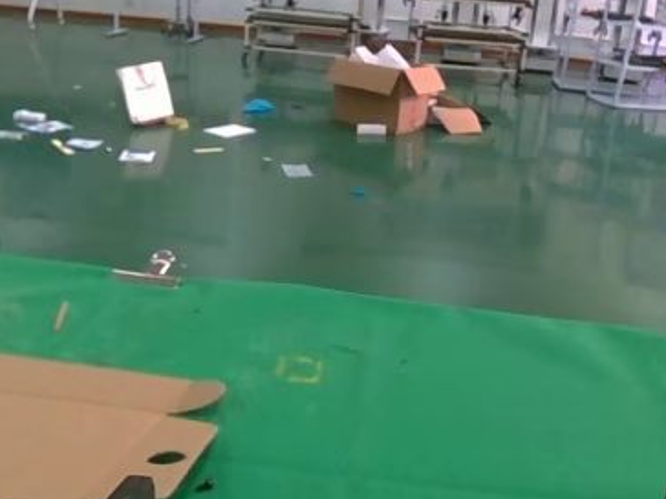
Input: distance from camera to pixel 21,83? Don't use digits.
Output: four hundred forty-nine centimetres
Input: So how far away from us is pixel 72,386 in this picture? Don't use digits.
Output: sixty centimetres
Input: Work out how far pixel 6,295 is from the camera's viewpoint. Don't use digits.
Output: seventy-three centimetres
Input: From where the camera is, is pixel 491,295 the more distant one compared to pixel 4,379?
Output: yes
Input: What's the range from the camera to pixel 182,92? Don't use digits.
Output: four hundred sixty-five centimetres
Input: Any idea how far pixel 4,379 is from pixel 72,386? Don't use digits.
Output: six centimetres
